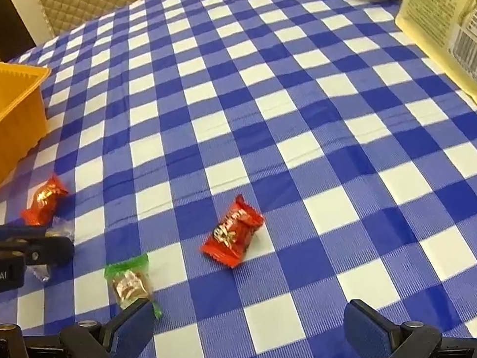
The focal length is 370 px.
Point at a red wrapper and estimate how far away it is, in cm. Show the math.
Pixel: (226, 245)
Edge pixels: (217, 260), (253, 209)
Size in pixels = sqrt((253 - 217)^2 + (260 - 209)^2) = 62 px
Real size ≈ 3.7 cm
Depth = focal length * real size / size in pixels = 370 * 3.7 / 62 = 22.1 cm
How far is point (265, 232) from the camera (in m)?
0.225
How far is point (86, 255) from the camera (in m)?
0.242
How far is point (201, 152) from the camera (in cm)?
27.5
